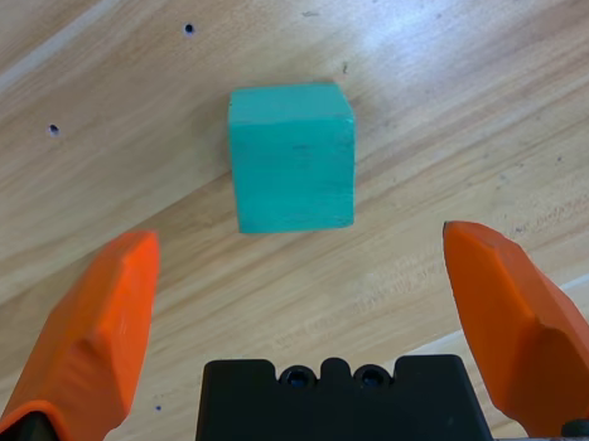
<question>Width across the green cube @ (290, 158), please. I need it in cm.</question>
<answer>4.0</answer>
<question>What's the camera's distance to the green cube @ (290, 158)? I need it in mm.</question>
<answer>160</answer>
